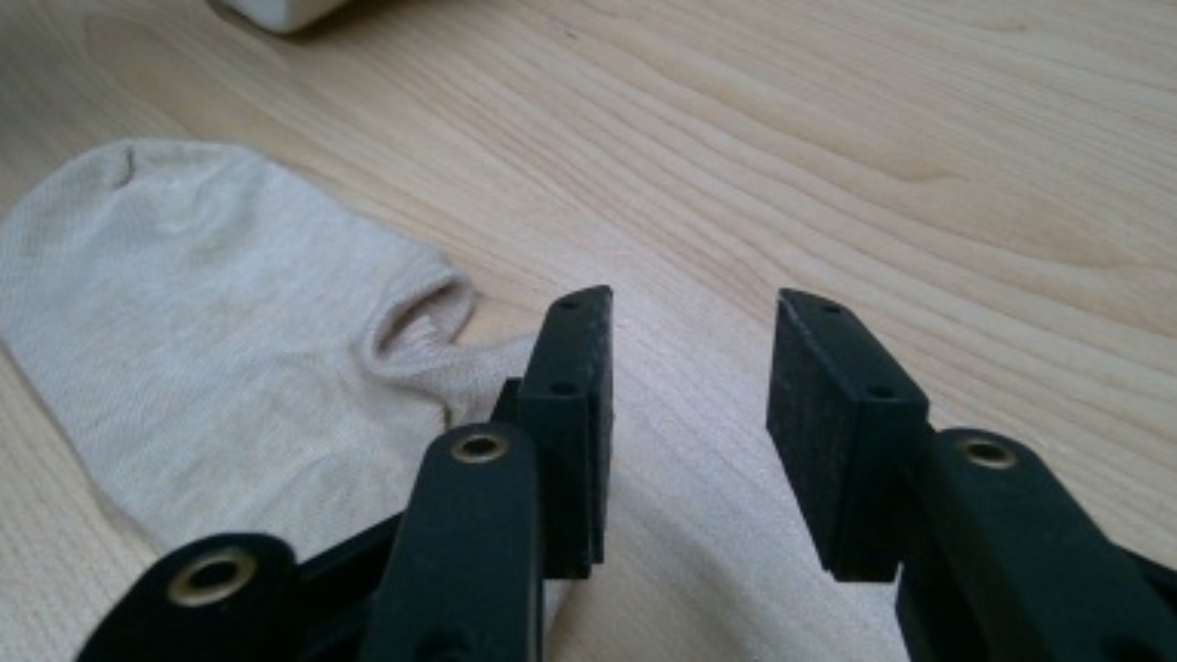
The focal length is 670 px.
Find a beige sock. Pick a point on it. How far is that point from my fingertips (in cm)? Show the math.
Where the fingertips would meet: at (692, 360), depth: about 11.2 cm
Beige sock: at (228, 323), depth: about 15.4 cm
Ahead = object depth - fingertip depth = 15.4 - 11.2 = 4.2 cm
Right of the fingertips: about -10.5 cm
Down from the fingertips: about -0.6 cm
Straight-line distance = sqrt(ahead^2 + right^2 + down^2) = sqrt(4.2^2 + (-10.5)^2 + (-0.6)^2) = 11.3 cm
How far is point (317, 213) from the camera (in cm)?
17.6
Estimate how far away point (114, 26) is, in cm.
24.1
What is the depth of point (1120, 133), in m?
0.207
